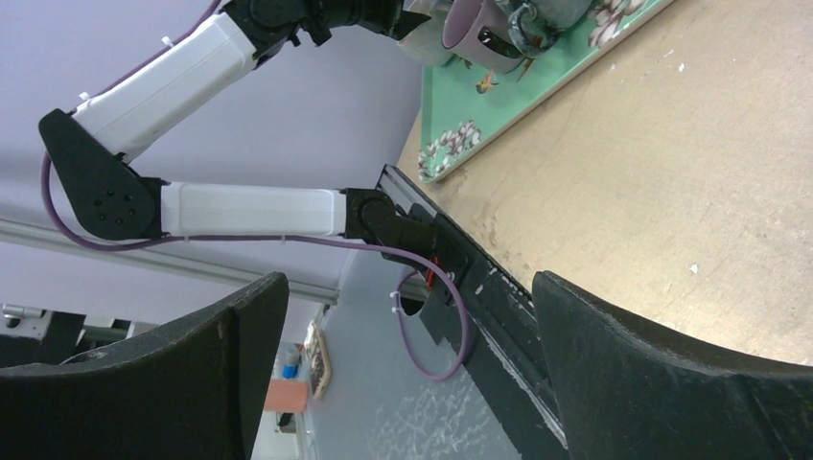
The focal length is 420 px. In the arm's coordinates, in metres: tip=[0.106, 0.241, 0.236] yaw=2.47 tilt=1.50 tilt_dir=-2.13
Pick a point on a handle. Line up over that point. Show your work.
Handle: at (518, 40)
Spot straight below the gripper: (739, 359)
Error right in the image ≈ -0.047 m
Error up in the image ≈ 0.313 m
Image right, in the arm's axes = (cos(yaw), sin(yaw)) = (cos(2.47), sin(2.47)) = (-0.783, 0.622)
Image up, in the arm's axes = (-sin(yaw), cos(yaw)) = (-0.622, -0.783)
Move = error right · image right + error up · image up = -0.047 · (-0.783, 0.622) + 0.313 · (-0.622, -0.783) = (-0.158, -0.274) m
New position = tip + move = (0.106, 0.241) + (-0.158, -0.274) = (-0.052, -0.033) m
Distance to move = √((-0.158)² + (-0.274)²) = 0.316 m
Lined up to begin with (within 0.02 m)? 0.316 ≥ 0.02, so no
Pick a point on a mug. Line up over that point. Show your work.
Mug: at (476, 28)
Spot straight below the gripper: (739, 359)
Error right in the image ≈ -0.087 m
Error up in the image ≈ 0.376 m
Image right, in the arm's axes = (cos(yaw), sin(yaw)) = (cos(2.47), sin(2.47)) = (-0.783, 0.622)
Image up, in the arm's axes = (-sin(yaw), cos(yaw)) = (-0.622, -0.783)
Move = error right · image right + error up · image up = -0.087 · (-0.783, 0.622) + 0.376 · (-0.622, -0.783) = (-0.166, -0.349) m
New position = tip + move = (0.106, 0.241) + (-0.166, -0.349) = (-0.060, -0.108) m
Distance to move = √((-0.166)² + (-0.349)²) = 0.386 m
Lined up to begin with (within 0.02 m)? 0.386 ≥ 0.02, so no
